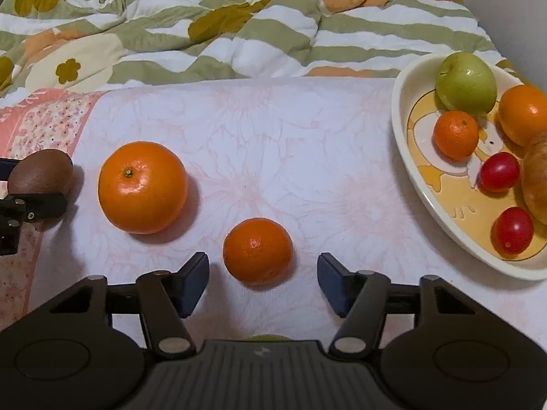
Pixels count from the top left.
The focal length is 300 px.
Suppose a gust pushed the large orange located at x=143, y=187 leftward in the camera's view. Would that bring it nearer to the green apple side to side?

no

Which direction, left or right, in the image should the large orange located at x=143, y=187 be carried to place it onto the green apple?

right

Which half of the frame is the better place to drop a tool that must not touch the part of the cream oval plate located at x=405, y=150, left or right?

left

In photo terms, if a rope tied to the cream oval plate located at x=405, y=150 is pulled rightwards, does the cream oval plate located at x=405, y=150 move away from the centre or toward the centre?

away from the centre

